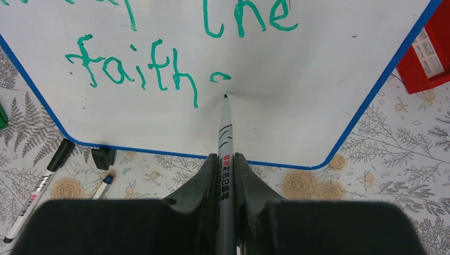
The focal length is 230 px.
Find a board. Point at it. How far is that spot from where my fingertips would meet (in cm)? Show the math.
Where the fingertips would meet: pixel (226, 158), depth ~ 14.9 cm
Board: pixel (130, 66), depth ~ 18.5 cm
Ahead = object depth - fingertip depth = 18.5 - 14.9 = 3.6 cm
Right of the fingertips ~ -7.8 cm
Down from the fingertips ~ -7.0 cm
Straight-line distance = sqrt(ahead**2 + right**2 + down**2) = sqrt(3.6**2 + (-7.8)**2 + (-7.0)**2) = 11.1 cm
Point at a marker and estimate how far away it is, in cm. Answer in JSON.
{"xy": [66, 146], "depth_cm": 27.9}
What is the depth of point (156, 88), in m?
0.200
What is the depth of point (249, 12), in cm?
14.8
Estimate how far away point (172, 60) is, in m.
0.178
